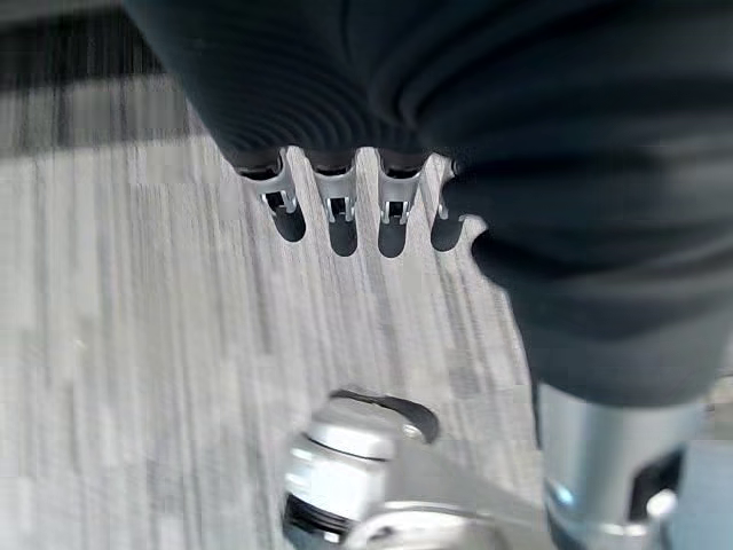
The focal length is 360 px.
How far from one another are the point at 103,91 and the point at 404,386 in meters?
0.71

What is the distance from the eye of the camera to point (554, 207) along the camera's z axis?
52 millimetres

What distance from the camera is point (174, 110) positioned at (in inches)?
24.05

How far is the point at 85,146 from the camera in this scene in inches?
23.30

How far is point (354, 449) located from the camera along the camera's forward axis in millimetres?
243

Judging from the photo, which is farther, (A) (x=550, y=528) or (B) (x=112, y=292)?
(B) (x=112, y=292)

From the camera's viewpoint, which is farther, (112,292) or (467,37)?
(112,292)

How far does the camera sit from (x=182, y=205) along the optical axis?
1.900 feet

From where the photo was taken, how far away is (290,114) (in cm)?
7.9

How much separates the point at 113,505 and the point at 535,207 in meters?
0.66

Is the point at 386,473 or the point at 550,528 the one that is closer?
the point at 550,528

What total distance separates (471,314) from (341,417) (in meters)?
0.36

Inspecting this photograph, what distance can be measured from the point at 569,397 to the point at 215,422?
1.791ft

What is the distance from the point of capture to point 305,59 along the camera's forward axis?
0.209 feet

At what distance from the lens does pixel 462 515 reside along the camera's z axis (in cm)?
21.1

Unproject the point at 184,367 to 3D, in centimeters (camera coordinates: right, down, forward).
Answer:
(-28.2, 10.5, 53.2)

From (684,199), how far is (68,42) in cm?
93.7

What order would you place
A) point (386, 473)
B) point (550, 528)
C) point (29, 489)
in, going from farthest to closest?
point (29, 489) > point (386, 473) > point (550, 528)

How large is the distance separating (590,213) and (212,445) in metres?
0.58

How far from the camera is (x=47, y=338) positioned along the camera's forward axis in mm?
531

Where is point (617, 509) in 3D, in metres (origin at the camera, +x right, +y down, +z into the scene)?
(0.063, 0.055, 0.091)

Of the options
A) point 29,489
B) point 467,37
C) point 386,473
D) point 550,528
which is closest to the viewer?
point 467,37

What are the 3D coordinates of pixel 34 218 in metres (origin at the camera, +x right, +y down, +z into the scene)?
(-0.540, -0.125, 0.564)
